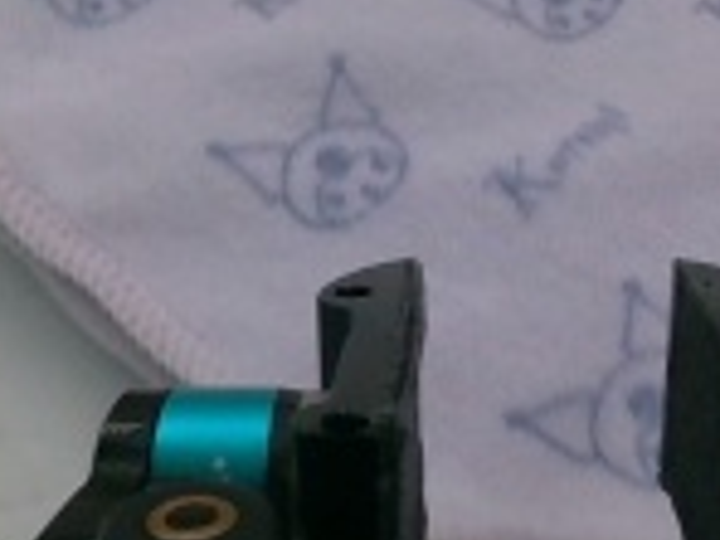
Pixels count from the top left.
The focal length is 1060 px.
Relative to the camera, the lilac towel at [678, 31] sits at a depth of 18 cm.
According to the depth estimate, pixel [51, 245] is 15 cm from the camera.
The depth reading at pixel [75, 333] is 16 cm.
